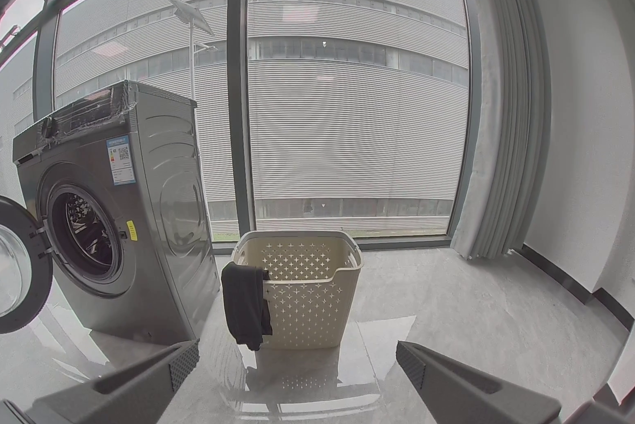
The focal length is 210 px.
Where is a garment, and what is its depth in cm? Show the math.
Pixel: (246, 307)
Edges: (224, 307), (268, 304)
Size in pixels = √((268 − 224)² + (307 − 304)²) = 44 px
Actual size ≈ 12.0 cm
Depth = focal length × actual size / size in pixels = 210 × 12.0 / 44 = 57.3 cm
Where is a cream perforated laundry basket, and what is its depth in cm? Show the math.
Pixel: (314, 268)
Edges: (297, 230), (297, 348)
Size in pixels = 348 − 230 = 118 px
Actual size ≈ 41.2 cm
Depth = focal length × actual size / size in pixels = 210 × 41.2 / 118 = 73.3 cm
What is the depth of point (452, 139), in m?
1.116
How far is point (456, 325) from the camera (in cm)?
71.9
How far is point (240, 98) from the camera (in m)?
0.872
